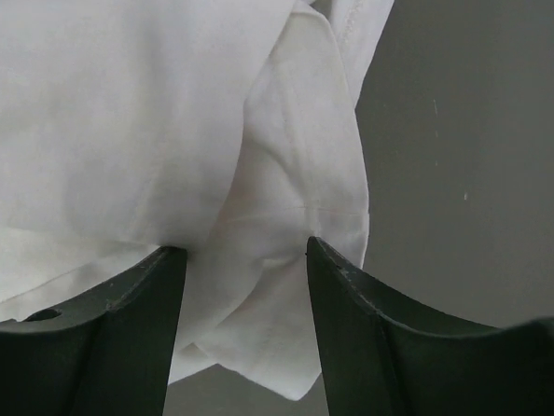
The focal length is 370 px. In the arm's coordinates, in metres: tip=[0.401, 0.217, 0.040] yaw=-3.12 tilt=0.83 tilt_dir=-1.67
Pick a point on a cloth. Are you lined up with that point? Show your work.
Cloth: pixel (146, 108)
Spot straight below the gripper: (246, 244)
Error right in the picture ≈ -0.037 m
Error up in the picture ≈ 0.051 m
Picture right, in the arm's axes = (cos(yaw), sin(yaw)) = (cos(-3.12), sin(-3.12)) = (-1.000, -0.022)
Picture up, in the arm's axes = (-sin(yaw), cos(yaw)) = (0.022, -1.000)
Move = error right × picture right + error up × picture up = -0.037 × (-1.000, -0.022) + 0.051 × (0.022, -1.000) = (0.038, -0.050) m
Target = tip + move = (0.401, 0.217) + (0.038, -0.050) = (0.439, 0.167) m
Distance to move = √(0.038² + (-0.050)²) = 0.063 m
Lined up (within 0.02 m)? 0.063 ≥ 0.02, so no
